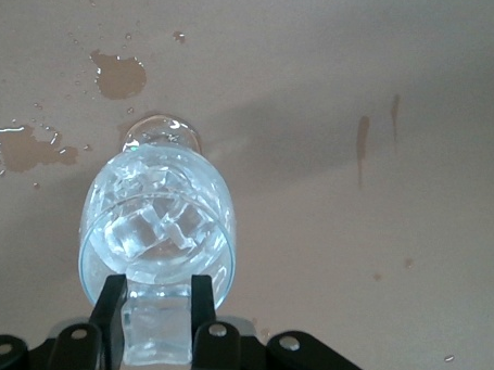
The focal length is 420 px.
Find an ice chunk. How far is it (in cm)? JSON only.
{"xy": [157, 331], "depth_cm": 15.1}
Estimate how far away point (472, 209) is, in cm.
37.9
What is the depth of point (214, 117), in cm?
35.2
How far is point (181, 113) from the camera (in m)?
0.350
